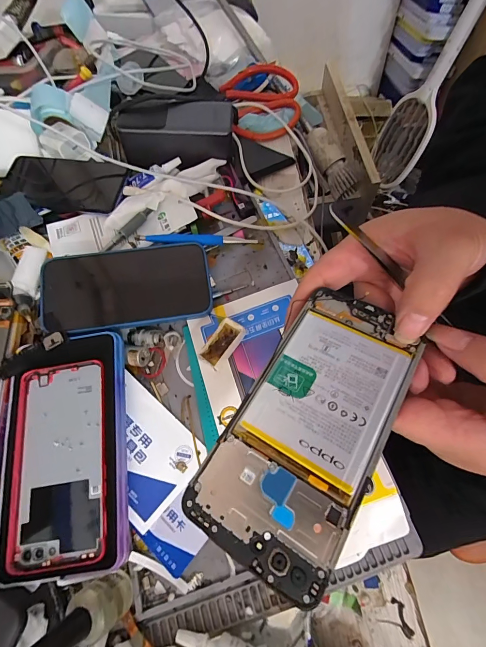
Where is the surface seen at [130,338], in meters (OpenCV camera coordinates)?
(-0.113, 0.015, 0.321)

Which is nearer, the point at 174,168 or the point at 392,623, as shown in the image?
the point at 392,623

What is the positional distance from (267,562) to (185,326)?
8.96 inches

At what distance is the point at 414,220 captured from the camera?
0.650ft

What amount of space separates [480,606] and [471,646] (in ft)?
0.326

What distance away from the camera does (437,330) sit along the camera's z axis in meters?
0.181

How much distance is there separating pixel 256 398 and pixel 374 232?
0.129m

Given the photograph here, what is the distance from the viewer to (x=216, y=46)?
46.1 centimetres

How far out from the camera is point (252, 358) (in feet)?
1.002

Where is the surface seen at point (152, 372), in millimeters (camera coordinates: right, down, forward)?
(-89, 48, 316)

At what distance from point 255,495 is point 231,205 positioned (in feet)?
1.049

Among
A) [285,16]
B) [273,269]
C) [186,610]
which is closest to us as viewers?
[186,610]

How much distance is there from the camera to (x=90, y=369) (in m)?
0.292

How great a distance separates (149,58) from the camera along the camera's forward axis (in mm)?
499

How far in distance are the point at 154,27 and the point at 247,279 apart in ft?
1.488

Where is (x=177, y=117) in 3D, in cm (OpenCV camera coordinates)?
(-7.4, -23.3, 36.2)

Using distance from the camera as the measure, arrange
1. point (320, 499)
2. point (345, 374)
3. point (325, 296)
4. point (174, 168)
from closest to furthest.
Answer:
point (320, 499), point (345, 374), point (325, 296), point (174, 168)

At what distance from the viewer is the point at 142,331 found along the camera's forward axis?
12.65 inches

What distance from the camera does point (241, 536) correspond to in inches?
5.58

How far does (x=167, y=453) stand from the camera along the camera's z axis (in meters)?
0.280

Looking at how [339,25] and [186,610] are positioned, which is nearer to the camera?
[186,610]

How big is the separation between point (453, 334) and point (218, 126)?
12.99 inches

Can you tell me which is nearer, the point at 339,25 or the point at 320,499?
the point at 320,499
